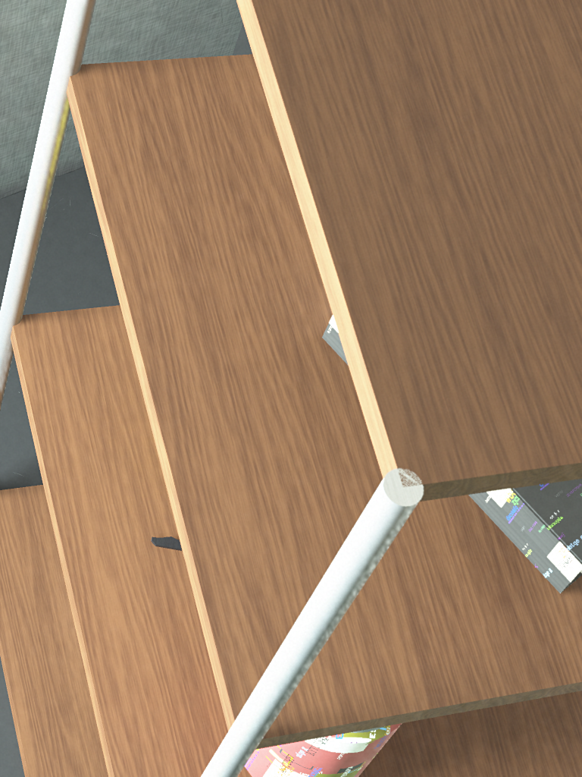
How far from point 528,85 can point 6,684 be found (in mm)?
773

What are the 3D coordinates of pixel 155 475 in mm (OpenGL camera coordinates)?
(-82, -53, -1203)

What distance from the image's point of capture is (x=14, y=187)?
1.612 m

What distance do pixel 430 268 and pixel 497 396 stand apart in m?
0.054

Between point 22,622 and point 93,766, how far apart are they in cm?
11.6

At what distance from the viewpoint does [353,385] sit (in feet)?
3.176

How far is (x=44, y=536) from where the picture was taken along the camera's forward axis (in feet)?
4.729

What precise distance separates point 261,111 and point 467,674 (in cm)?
32.1

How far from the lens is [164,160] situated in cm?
100.8

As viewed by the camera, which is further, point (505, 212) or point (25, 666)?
point (25, 666)

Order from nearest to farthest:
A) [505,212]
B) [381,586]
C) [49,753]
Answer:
[505,212] < [381,586] < [49,753]

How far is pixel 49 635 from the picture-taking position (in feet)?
4.609

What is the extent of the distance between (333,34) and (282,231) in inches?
10.52

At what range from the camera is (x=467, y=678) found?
905 mm

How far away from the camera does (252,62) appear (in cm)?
105.3

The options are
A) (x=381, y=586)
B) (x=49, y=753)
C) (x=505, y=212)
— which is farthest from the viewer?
(x=49, y=753)

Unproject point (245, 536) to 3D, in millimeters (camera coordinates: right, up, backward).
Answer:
(-21, -68, -913)

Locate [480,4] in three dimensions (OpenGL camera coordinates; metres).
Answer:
(0.073, 0.149, -0.768)

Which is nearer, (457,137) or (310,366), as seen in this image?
(457,137)

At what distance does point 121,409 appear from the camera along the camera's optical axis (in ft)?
4.002

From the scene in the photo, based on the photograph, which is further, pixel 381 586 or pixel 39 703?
pixel 39 703

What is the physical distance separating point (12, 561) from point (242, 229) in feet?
1.659

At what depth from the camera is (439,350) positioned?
683 mm
